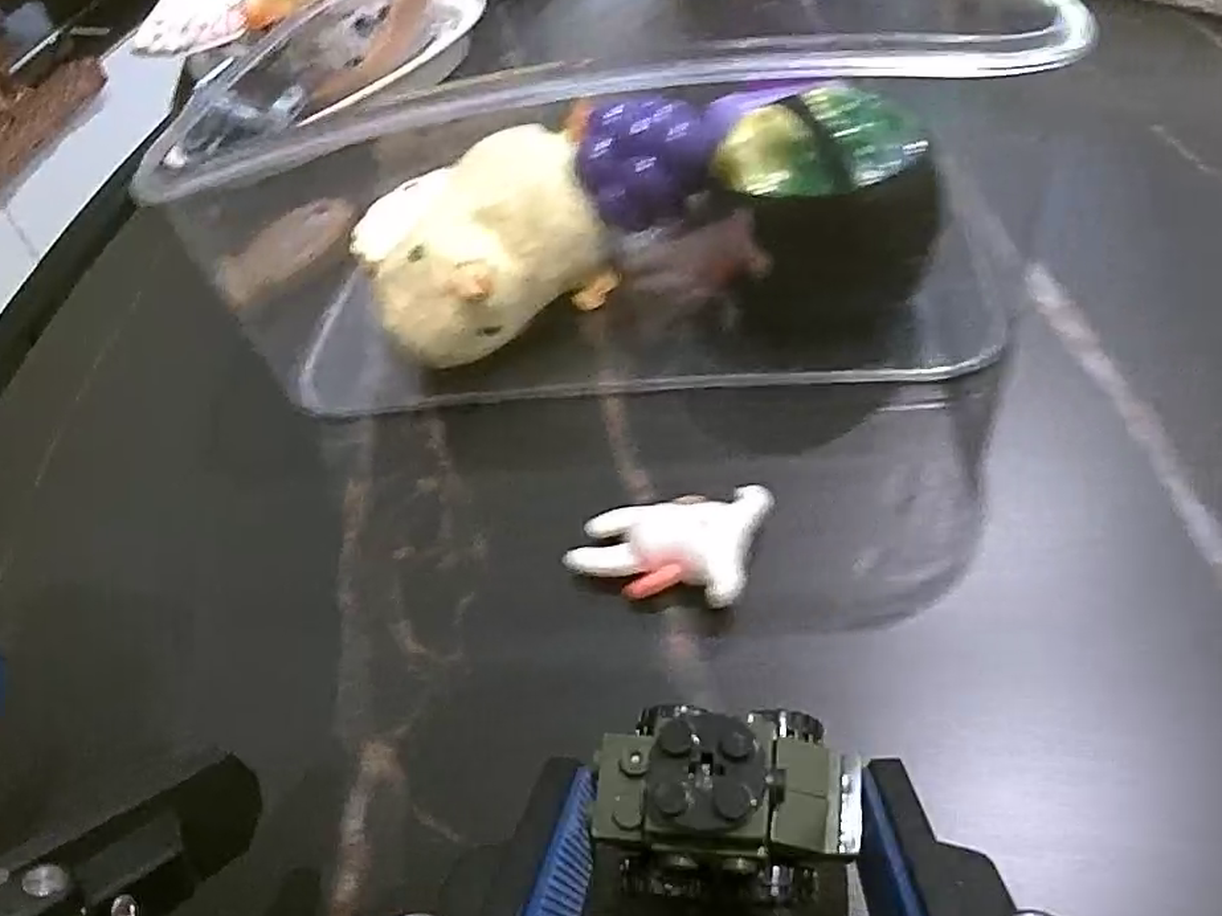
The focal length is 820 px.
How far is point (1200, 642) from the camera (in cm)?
16.0
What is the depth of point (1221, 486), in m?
0.181
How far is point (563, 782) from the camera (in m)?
0.109
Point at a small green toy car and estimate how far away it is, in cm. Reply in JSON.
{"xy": [715, 806], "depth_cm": 9.9}
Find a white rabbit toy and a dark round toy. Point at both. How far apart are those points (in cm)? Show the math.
White rabbit toy: pixel (675, 548), depth ≈ 17.2 cm
Dark round toy: pixel (841, 211), depth ≈ 17.6 cm
Gap across the image ≈ 8.7 cm
Depth gap = 17.6 − 17.2 = 0.4 cm
Total distance = √(gap across the image² + depth gap²) = √(8.7² + 0.4²) = 8.7 cm
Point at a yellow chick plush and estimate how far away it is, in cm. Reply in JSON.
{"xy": [483, 257], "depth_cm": 19.6}
